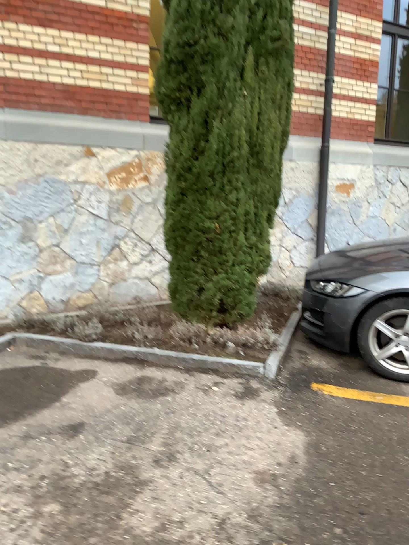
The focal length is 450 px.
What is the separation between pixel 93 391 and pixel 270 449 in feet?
4.12

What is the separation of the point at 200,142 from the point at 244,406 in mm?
1933

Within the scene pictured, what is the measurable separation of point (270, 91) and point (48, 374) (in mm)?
2681

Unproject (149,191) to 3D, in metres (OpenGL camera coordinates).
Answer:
(-0.60, 0.82, -4.97)

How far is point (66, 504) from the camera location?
1.98 meters

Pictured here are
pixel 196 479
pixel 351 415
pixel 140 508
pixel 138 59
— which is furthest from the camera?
pixel 138 59

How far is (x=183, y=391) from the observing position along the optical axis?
10.0ft

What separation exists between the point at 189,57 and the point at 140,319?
215 cm

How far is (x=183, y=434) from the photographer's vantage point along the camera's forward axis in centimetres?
253

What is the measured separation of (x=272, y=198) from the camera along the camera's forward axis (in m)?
3.75

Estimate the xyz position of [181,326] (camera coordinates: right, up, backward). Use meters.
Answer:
(-0.19, -0.50, -3.81)

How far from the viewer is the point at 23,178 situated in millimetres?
4305

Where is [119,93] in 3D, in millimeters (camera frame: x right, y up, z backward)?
(-869, 1781, -4680)

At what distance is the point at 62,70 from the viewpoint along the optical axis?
14.4 feet

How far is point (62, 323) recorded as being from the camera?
13.2 ft

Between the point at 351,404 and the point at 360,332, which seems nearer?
the point at 351,404

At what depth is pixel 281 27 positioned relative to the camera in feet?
11.0

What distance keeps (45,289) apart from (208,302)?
1.87 meters

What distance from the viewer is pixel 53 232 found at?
4.51 meters

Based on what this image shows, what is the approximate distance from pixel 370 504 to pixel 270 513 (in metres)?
0.45

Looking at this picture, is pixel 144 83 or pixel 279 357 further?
pixel 144 83

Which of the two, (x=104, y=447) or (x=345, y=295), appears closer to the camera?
(x=104, y=447)

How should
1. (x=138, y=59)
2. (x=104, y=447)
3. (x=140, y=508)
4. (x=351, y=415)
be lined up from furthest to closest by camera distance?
(x=138, y=59) > (x=351, y=415) > (x=104, y=447) > (x=140, y=508)
